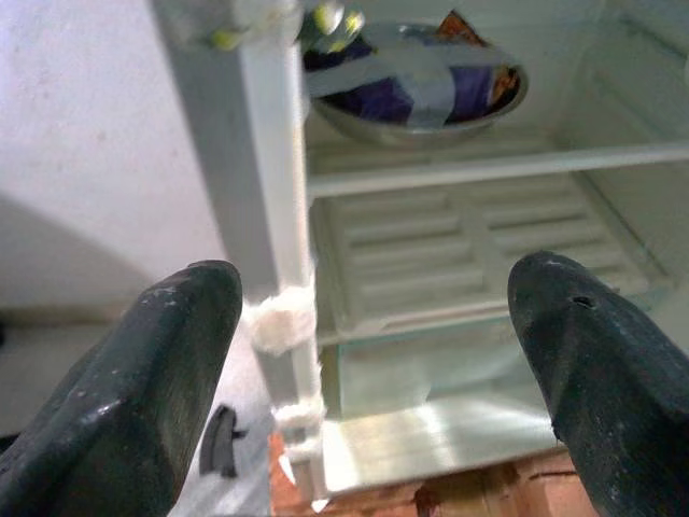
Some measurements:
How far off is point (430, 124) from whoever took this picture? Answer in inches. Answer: 11 in
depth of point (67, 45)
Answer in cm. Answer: 50 cm
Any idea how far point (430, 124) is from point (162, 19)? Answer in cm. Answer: 20 cm
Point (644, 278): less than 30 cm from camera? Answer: No
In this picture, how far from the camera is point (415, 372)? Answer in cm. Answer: 48 cm
